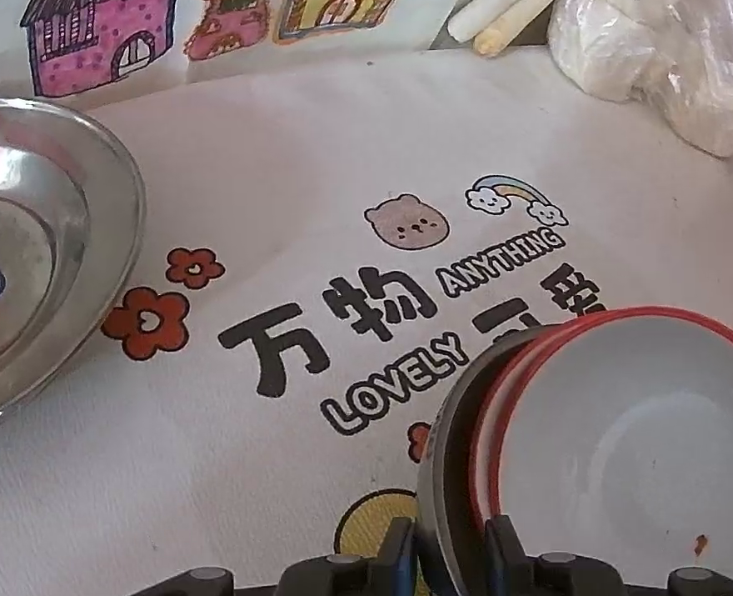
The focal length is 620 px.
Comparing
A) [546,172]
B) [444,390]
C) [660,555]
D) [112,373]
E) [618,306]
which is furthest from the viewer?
[546,172]

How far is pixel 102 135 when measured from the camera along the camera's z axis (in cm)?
21.3

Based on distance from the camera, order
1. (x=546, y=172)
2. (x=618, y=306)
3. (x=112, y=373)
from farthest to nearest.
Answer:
(x=546, y=172) > (x=618, y=306) > (x=112, y=373)

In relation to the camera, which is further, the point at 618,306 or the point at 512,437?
the point at 618,306

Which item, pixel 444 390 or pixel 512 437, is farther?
pixel 444 390

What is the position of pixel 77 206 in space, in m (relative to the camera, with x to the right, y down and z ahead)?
(-0.102, -0.035, 0.202)

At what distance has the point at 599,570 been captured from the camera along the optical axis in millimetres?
89

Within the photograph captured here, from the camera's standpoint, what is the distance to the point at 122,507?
16.2cm

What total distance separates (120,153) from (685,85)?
42.3 cm

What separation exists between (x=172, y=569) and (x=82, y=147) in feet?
0.495

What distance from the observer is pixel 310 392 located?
0.207 metres

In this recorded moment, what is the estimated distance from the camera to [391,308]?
24.3 centimetres

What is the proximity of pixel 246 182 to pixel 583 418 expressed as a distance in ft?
0.596

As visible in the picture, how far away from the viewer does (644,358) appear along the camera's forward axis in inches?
5.83

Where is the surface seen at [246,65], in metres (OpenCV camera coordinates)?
(-0.070, -0.133, 0.335)

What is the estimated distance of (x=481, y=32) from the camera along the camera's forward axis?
0.421m

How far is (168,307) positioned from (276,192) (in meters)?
0.081

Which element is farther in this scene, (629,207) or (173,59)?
(629,207)

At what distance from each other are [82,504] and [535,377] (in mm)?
130

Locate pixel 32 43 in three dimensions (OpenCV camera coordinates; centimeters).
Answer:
(-15.1, -11.7, 23.4)

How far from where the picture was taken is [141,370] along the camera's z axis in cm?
19.5

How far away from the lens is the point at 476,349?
240 millimetres

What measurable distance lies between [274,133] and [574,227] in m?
0.163
